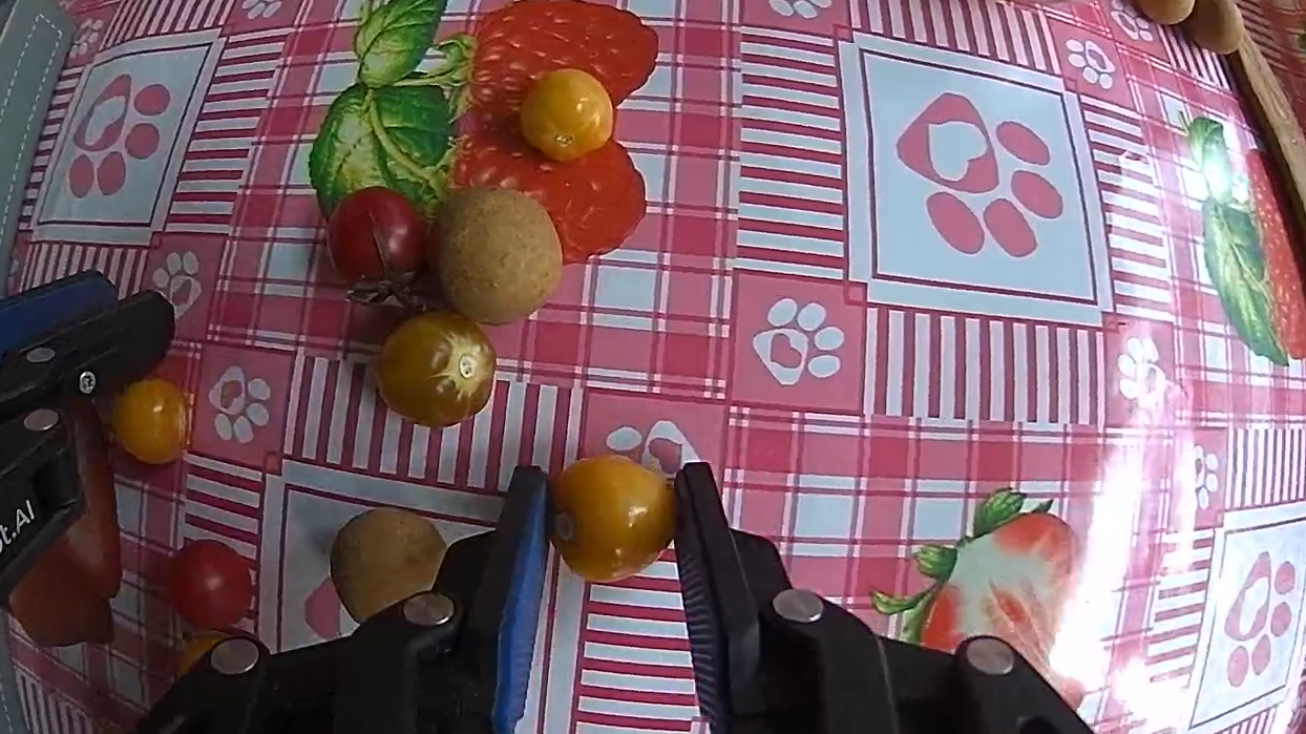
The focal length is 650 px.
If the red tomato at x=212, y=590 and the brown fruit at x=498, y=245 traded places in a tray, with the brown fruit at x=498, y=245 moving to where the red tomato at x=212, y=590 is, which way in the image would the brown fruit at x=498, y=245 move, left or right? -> left
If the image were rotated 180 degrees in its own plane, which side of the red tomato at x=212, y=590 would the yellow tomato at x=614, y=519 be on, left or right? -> left
